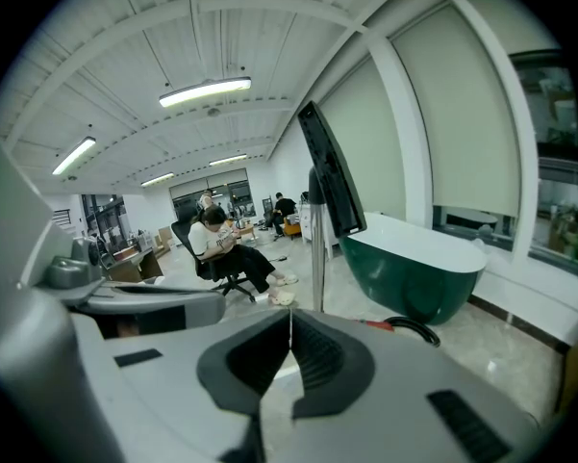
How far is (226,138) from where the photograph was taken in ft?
10.776

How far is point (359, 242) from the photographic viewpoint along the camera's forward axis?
97.8cm

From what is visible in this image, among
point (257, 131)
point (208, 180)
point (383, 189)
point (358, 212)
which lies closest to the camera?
point (358, 212)

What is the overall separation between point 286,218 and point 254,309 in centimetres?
202.9

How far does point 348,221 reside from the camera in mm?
192

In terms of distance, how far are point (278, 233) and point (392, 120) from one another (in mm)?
3118

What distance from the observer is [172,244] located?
4882 mm

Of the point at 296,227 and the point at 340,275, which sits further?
the point at 296,227

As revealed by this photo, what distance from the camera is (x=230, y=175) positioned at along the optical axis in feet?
15.371

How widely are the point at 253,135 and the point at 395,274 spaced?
435.2cm

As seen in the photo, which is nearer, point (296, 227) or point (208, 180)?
point (296, 227)

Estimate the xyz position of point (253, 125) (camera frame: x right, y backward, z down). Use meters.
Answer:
(-0.865, -3.029, -2.550)

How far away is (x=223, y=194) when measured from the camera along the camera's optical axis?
15.609 feet

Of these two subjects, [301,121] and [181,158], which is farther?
[181,158]

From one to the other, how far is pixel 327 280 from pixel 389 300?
27.70 inches

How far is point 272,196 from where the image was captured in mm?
5225

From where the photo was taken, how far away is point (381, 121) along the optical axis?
1.240 metres

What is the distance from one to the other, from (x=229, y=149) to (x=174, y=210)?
2.935m

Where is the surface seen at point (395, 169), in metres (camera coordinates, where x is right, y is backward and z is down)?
(1.152, -1.296, -0.678)

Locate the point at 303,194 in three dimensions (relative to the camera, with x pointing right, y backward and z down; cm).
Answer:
(24.7, -245.1, -63.0)

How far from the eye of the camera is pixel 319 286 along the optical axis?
0.355 meters

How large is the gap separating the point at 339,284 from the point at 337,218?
1.412m

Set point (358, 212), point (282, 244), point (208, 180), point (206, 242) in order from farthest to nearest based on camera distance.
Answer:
point (208, 180) > point (282, 244) > point (206, 242) > point (358, 212)
